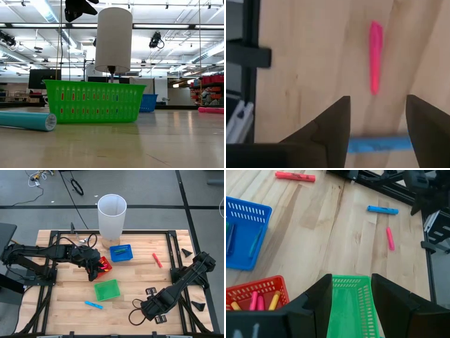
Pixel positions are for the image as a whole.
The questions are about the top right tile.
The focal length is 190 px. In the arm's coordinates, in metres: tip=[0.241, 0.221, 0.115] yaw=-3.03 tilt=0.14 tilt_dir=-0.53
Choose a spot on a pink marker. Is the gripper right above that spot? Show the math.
Pink marker: pixel (375, 56)
Going straight down, the gripper lands at: (381, 58)
Error right in the image: about -0.007 m
Error up in the image: about 0.002 m
Image right, in the arm's axes = (cos(yaw), sin(yaw)) = (cos(-3.03), sin(-3.03)) = (-0.994, -0.111)
Image up, in the arm's axes = (-sin(yaw), cos(yaw)) = (0.111, -0.994)
Move = error right * image right + error up * image up = -0.007 * (-0.994, -0.111) + 0.002 * (0.111, -0.994) = (0.007, -0.001) m
Target = tip + move = (0.241, 0.221) + (0.007, -0.001) = (0.248, 0.220) m
Distance to move = sqrt(0.007^2 + (-0.001)^2) = 0.007 m
Lined up (within 0.02 m)? 0.007 < 0.02, so yes
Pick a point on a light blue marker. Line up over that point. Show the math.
Light blue marker: pixel (377, 142)
Going straight down, the gripper lands at: (381, 58)
Error right in the image: about -0.001 m
Error up in the image: about -0.112 m
Image right, in the arm's axes = (cos(yaw), sin(yaw)) = (cos(-3.03), sin(-3.03)) = (-0.994, -0.111)
Image up, in the arm's axes = (-sin(yaw), cos(yaw)) = (0.111, -0.994)
Move = error right * image right + error up * image up = -0.001 * (-0.994, -0.111) + (-0.112) * (0.111, -0.994) = (-0.011, 0.111) m
Target = tip + move = (0.241, 0.221) + (-0.011, 0.111) = (0.230, 0.332) m
Distance to move = sqrt((-0.011)^2 + 0.111^2) = 0.112 m
Already lined up (within 0.02 m)? 0.112 >= 0.02, so no
